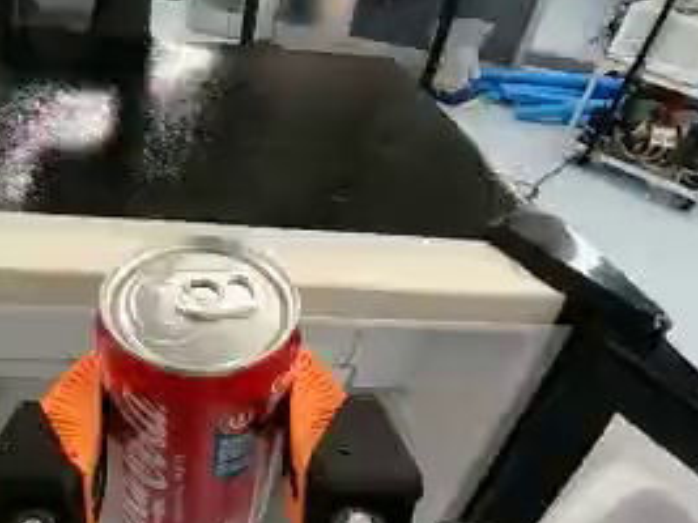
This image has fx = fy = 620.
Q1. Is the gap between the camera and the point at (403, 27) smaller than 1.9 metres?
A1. No.

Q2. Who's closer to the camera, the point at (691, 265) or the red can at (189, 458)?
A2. The red can at (189, 458).

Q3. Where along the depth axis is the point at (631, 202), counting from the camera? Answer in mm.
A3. 2712 millimetres.

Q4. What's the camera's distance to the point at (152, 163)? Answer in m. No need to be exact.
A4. 0.38 metres.

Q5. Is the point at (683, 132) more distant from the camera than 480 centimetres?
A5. No.

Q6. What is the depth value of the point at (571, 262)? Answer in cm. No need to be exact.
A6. 36 centimetres.

